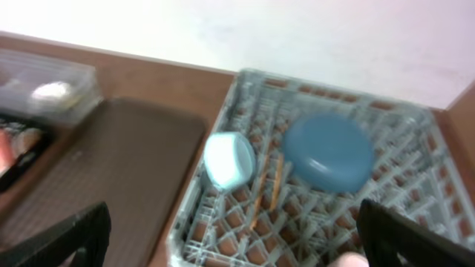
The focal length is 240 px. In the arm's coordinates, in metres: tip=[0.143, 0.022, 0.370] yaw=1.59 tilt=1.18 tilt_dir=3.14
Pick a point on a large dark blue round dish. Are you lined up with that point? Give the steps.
Large dark blue round dish: pixel (327, 147)
Where the gripper would land if it went straight down: below the image
Offset right in the image ≈ 0.197 m
Offset up in the image ≈ 0.270 m
Image right, in the arm's axes = (cos(yaw), sin(yaw)) = (cos(1.59), sin(1.59)) = (-0.019, 1.000)
Image up, in the arm's axes = (-sin(yaw), cos(yaw)) = (-1.000, -0.019)
Move = offset right × image right + offset up × image up = 0.197 × (-0.019, 1.000) + 0.270 × (-1.000, -0.019) = (-0.274, 0.192) m
Goal = tip + move = (0.143, 0.022) + (-0.274, 0.192) = (-0.131, 0.214) m
Length of the move = √((-0.274)² + 0.192²) = 0.335 m
Lined up (within 0.02 m)? 0.335 ≥ 0.02, so no
